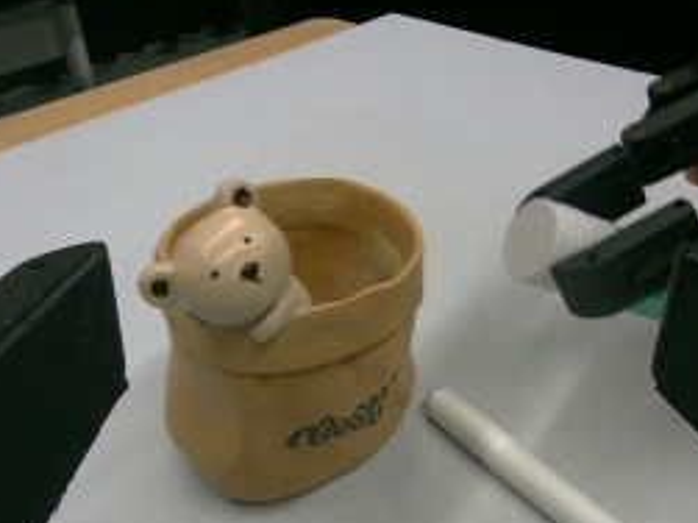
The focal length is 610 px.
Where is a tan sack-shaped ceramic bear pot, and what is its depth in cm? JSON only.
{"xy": [293, 363], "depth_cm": 15.8}
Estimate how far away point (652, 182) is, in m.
0.201
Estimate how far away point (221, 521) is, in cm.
19.2
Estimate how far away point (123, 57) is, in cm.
228.3
